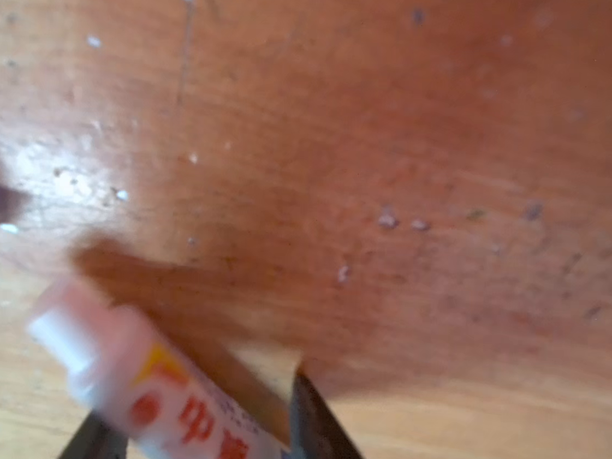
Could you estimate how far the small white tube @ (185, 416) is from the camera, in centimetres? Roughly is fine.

From the lens, the small white tube @ (185, 416) is about 7 centimetres away.

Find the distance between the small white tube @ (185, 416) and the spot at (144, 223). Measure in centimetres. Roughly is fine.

The distance separating the small white tube @ (185, 416) and the spot at (144, 223) is roughly 4 centimetres.

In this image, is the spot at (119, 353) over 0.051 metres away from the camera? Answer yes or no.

yes

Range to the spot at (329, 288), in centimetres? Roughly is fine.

The z-distance from the camera to the spot at (329, 288) is 8 centimetres.

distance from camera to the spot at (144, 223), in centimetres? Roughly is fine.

The spot at (144, 223) has a depth from the camera of 7 centimetres.

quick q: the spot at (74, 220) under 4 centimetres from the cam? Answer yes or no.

no

